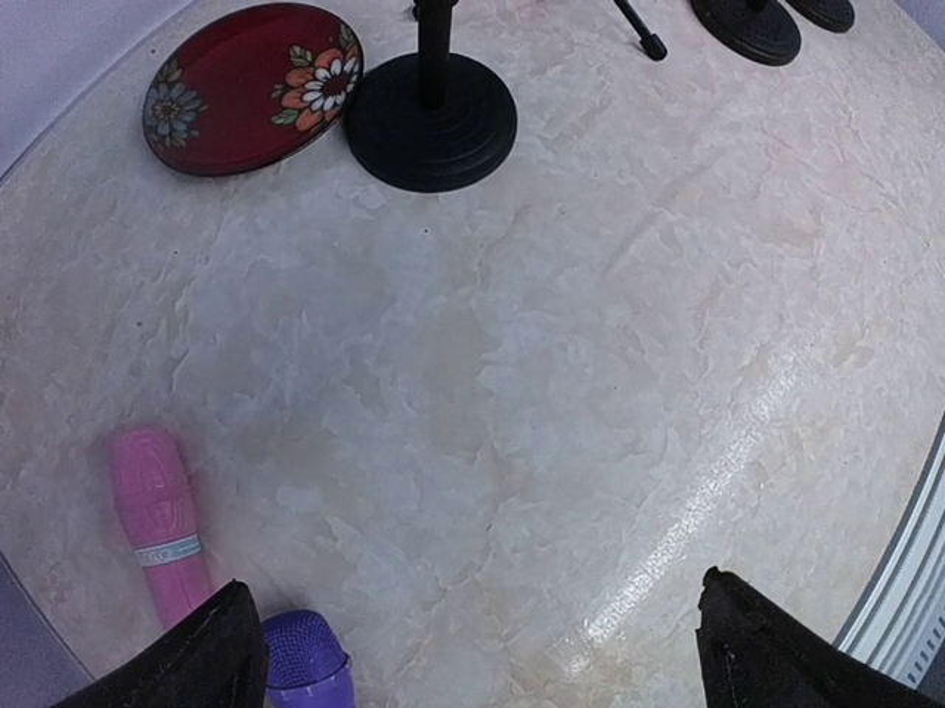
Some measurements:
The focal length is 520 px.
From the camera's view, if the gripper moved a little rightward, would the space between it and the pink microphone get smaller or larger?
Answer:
larger
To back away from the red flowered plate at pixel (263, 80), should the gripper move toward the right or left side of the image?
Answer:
right
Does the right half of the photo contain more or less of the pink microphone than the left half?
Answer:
less
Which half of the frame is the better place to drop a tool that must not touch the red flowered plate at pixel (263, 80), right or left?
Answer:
right
